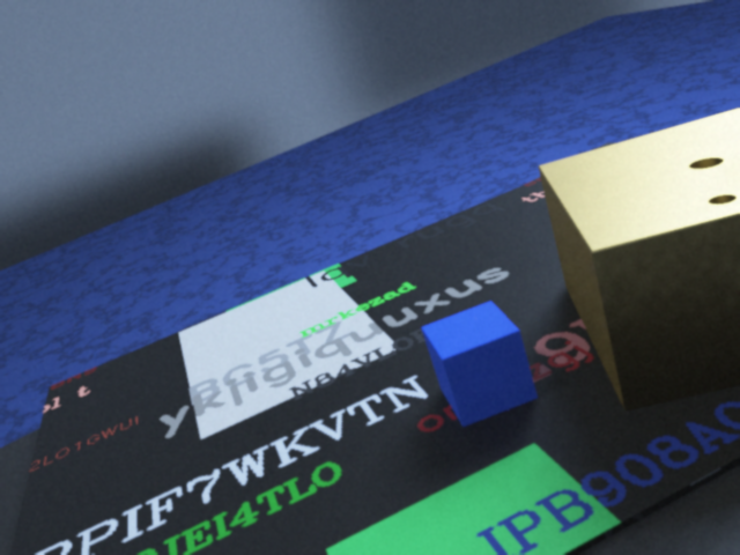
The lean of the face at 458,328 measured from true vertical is 90°.
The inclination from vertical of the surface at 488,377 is 0°.
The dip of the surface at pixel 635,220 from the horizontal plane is 0°.
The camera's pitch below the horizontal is 21°.
